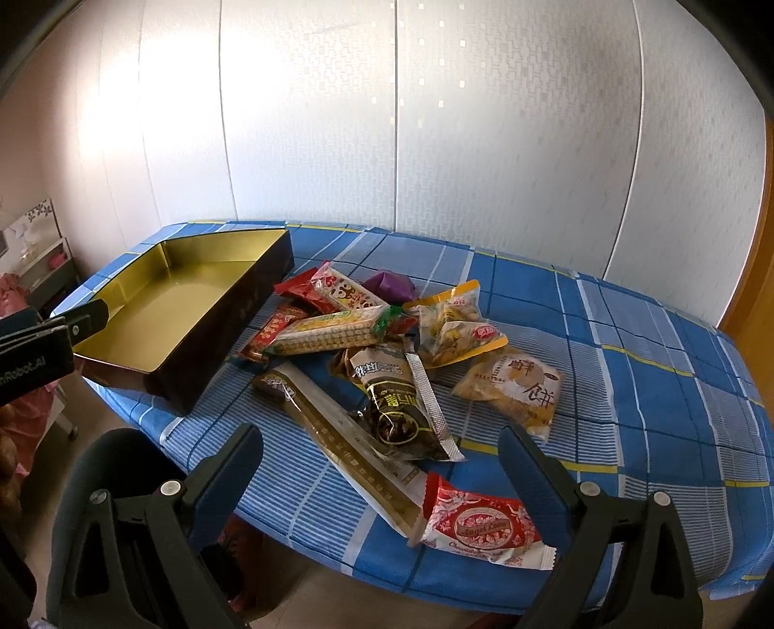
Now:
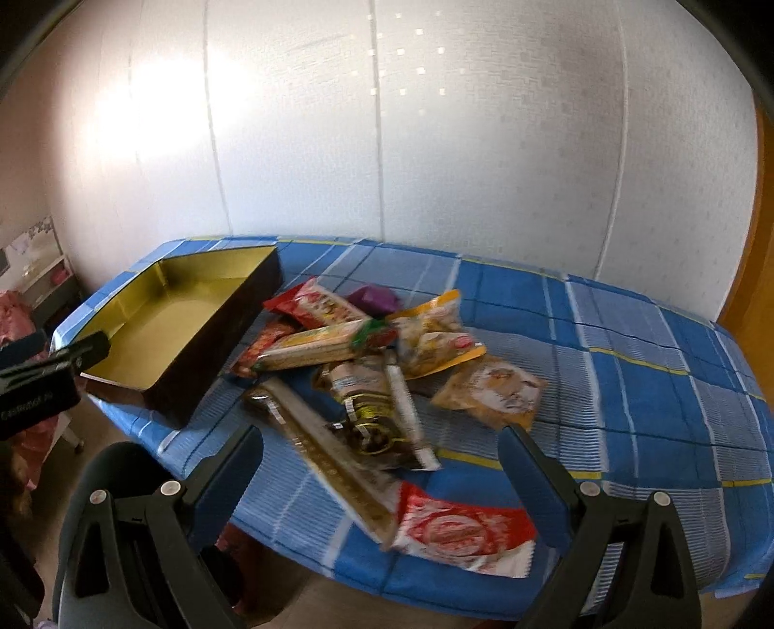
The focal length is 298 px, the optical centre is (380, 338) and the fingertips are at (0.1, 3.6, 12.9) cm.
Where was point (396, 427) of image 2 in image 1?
[422, 416]
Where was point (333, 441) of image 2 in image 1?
[354, 430]
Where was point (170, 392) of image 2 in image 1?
[173, 377]
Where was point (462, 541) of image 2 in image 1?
[491, 534]
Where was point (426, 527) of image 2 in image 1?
[455, 520]
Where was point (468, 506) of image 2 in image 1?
[496, 497]
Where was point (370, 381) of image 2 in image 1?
[393, 368]
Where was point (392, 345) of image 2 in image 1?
[411, 333]
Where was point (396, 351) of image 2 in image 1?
[416, 340]
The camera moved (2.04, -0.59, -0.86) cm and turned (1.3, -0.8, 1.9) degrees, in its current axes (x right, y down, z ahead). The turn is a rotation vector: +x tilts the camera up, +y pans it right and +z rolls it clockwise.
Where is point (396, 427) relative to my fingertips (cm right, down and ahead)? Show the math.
In image 1: (422, 416)
Lens distortion: small
Without the rotation = (422, 416) rotated by (-1.3, 0.8, -1.9) degrees = (429, 422)
Shift in x = 429 - 396 = 33 px
Pixels from centre = 429 - 380 = 49 px
Depth = (focal length * move right - pixels from centre * move ahead) / shift = (298 * 2.04 - 49 * (-0.86)) / 33 = (607.92 - (-42.14)) / 33 = 650.06 / 33 = 19.7 cm
Right of the camera ~ 1.1 cm
Down from the camera ~ 6.1 cm
From the fingertips = (right, down, depth) - fingertips = (1.1, 6.1, 19.7) - (0.1, 3.6, 12.9) = (1.0, 2.5, 6.8) cm
Is that point where the fingertips would close? no
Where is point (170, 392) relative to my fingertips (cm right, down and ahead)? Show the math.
In image 1: (173, 377)
Lens distortion: too large to triangulate
Depth by eye ~ 20.0 cm
Right of the camera ~ -17.5 cm
Down from the camera ~ 4.5 cm
From the fingertips = (right, down, depth) - fingertips = (-17.5, 4.5, 20.0) - (0.1, 3.6, 12.9) = (-17.6, 0.9, 7.1) cm
Is that point where the fingertips would close? no
